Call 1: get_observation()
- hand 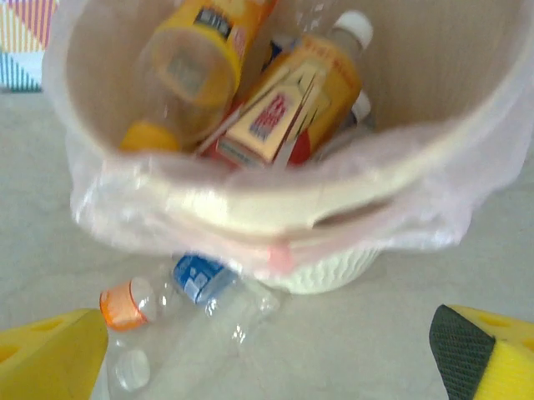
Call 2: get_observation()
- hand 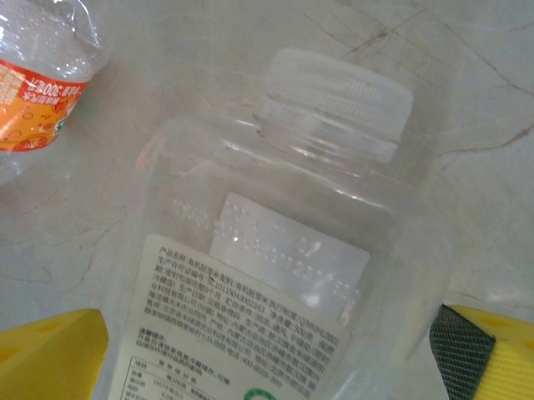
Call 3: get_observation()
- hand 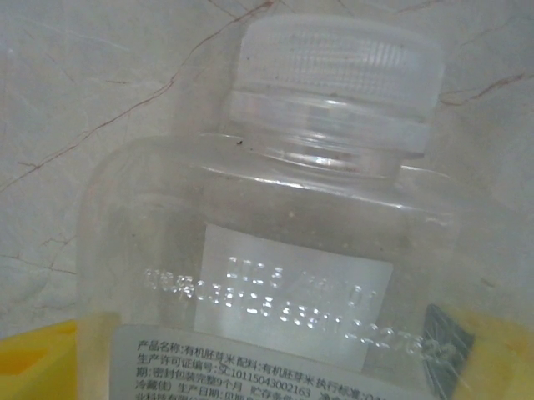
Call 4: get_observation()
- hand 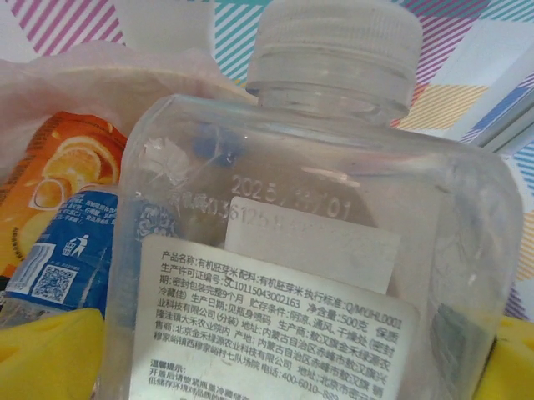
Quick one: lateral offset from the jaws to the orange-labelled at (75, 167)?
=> About 10 cm left, I think.
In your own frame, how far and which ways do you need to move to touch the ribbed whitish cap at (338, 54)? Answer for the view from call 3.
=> Move 2 cm right, 7 cm up and 3 cm forward.
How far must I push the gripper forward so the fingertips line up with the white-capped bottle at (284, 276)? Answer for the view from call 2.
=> Close to 4 cm.
